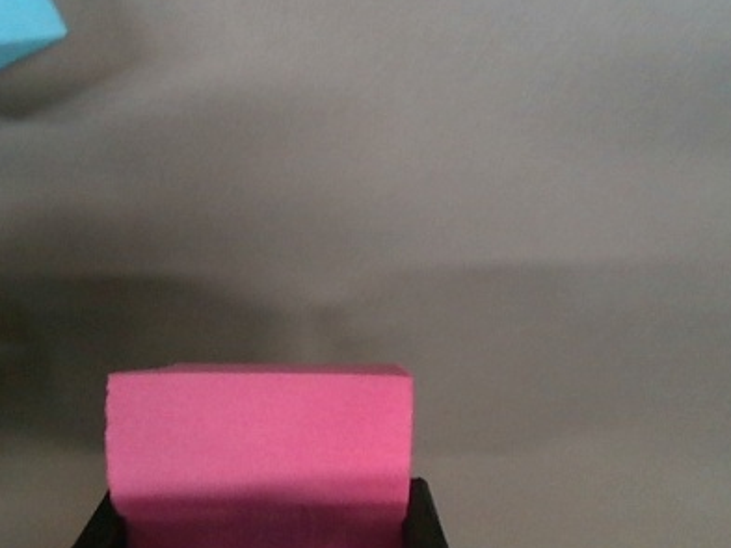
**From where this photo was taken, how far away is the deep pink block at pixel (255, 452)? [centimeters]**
Around 13.6 centimeters.

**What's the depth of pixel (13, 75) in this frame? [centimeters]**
Around 23.0 centimeters.

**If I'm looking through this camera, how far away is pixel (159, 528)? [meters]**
Around 0.135 meters.

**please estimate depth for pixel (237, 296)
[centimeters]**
Around 25.6 centimeters.

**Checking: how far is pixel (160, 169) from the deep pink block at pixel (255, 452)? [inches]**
Around 5.3 inches.

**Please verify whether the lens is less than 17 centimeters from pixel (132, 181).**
No.

